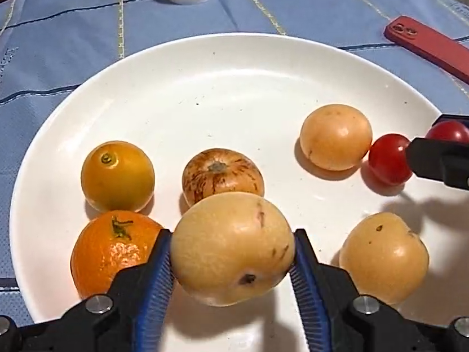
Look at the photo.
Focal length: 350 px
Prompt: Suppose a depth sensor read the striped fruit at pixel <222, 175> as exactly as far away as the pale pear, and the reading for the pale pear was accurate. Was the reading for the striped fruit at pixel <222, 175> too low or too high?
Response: too low

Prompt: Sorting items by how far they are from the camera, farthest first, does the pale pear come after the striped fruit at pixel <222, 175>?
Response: yes

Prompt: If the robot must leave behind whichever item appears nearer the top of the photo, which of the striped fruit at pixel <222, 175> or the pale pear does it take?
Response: the pale pear

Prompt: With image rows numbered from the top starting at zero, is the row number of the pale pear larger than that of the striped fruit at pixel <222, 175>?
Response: yes

